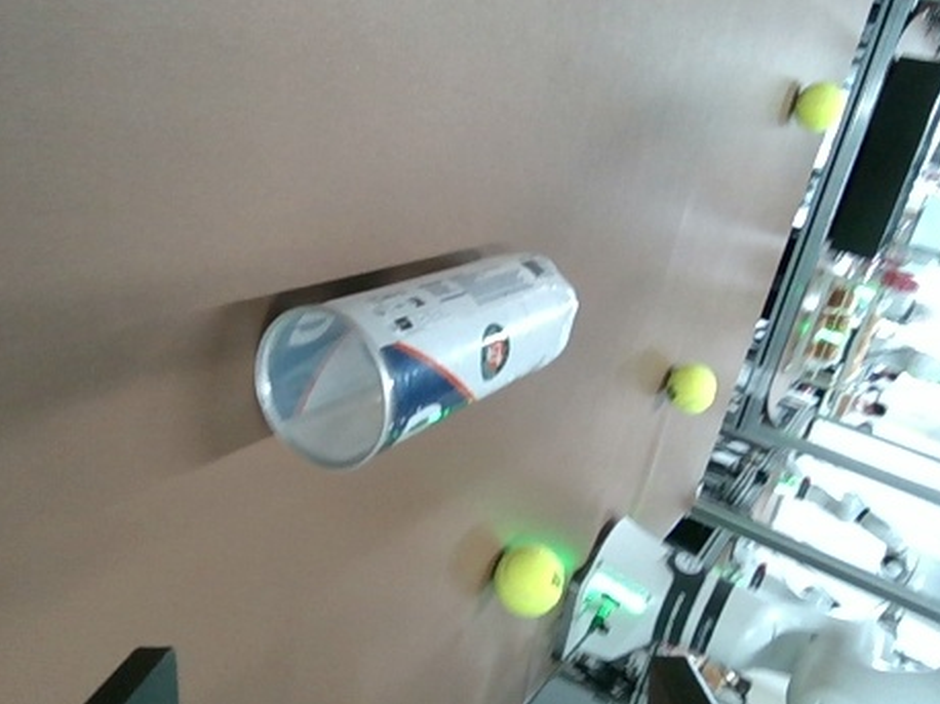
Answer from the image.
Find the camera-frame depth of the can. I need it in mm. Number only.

349

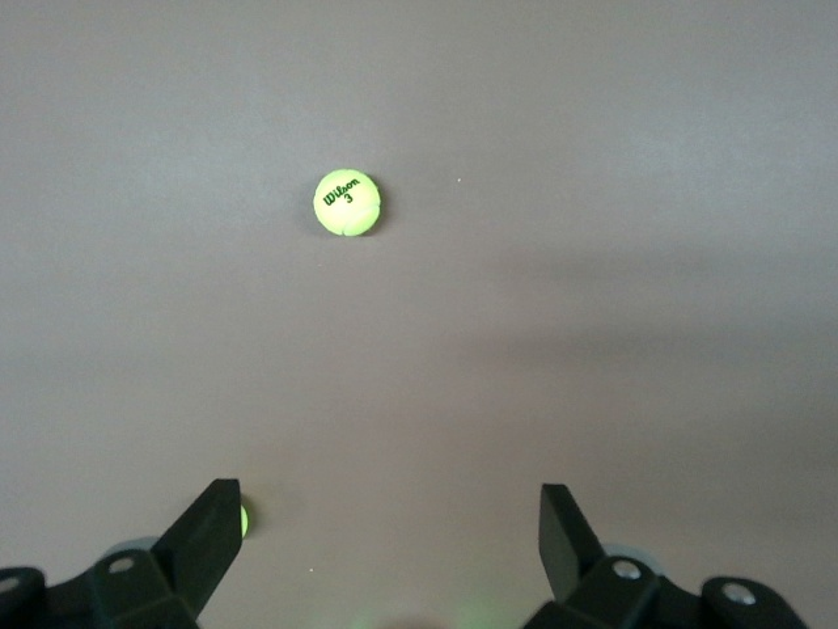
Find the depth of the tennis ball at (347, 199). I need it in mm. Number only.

505

